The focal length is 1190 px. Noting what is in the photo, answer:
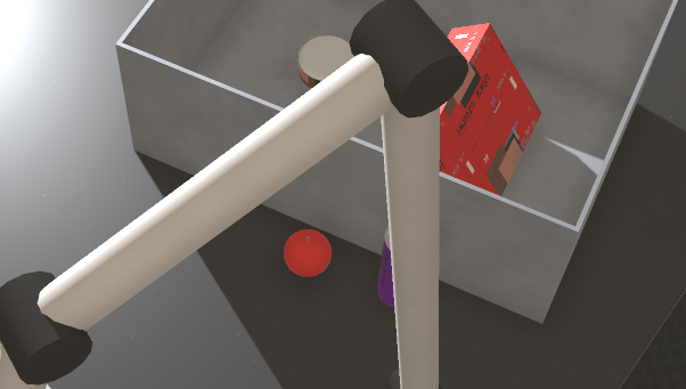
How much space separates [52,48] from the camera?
5.675 feet

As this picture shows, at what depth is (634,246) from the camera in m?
1.583

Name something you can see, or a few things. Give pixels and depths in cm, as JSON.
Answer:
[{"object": "can", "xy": [321, 58], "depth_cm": 169.2}]

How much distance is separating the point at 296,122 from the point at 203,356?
0.772 meters

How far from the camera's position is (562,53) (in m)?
1.701

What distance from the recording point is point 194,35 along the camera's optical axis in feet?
5.462

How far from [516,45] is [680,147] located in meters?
0.275

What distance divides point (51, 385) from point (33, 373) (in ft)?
2.189

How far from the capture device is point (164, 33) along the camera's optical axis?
61.65 inches

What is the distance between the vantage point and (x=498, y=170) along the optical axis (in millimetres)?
1568

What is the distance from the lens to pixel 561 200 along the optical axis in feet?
5.303

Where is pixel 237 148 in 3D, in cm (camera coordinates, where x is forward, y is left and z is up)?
(76.5, 6.8, 2.9)

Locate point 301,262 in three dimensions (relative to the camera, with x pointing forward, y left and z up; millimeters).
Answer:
(1495, 52, -86)

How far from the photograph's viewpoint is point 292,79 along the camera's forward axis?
5.621 ft
